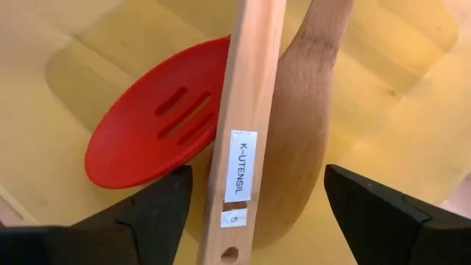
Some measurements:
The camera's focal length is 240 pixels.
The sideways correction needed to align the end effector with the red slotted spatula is 0.053 m left.
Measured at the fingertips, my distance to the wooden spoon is 0.039 m.
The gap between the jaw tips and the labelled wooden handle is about 0.032 m.
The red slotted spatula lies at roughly 0.119 m from the camera.
